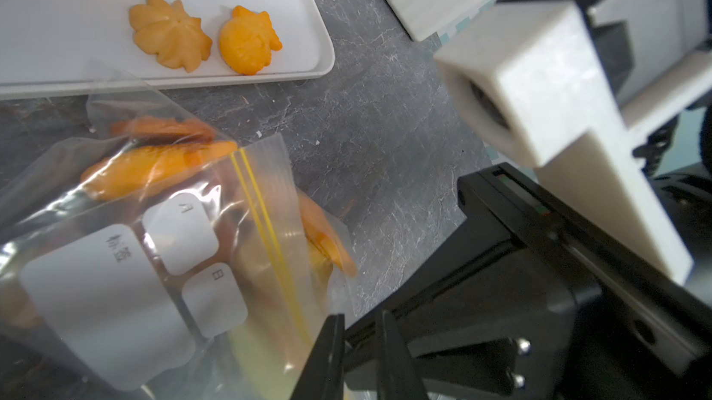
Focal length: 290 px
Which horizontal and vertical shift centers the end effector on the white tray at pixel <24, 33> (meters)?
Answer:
0.149 m to the left, 0.080 m up.
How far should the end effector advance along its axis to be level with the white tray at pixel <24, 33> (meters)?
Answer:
0.077 m.
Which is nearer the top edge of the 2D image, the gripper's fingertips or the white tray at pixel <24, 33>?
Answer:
The white tray at pixel <24, 33>.
